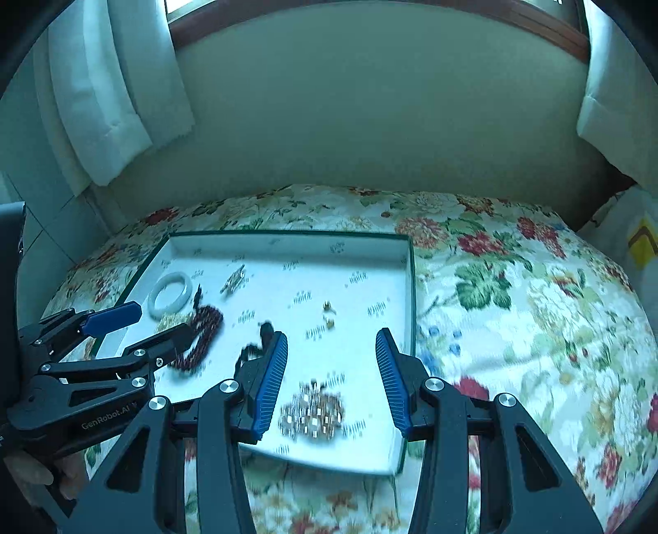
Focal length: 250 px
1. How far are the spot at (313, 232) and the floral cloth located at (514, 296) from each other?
23.0 centimeters
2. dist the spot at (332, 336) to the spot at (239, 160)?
42.0 centimeters
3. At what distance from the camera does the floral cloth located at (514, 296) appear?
21.7 centimeters
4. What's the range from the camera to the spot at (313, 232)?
26.7 centimeters
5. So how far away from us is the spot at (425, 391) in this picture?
7.2 centimeters
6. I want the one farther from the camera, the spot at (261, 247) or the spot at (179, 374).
The spot at (261, 247)
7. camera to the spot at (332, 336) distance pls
21.6 centimeters
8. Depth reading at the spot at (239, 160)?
45.6 centimeters
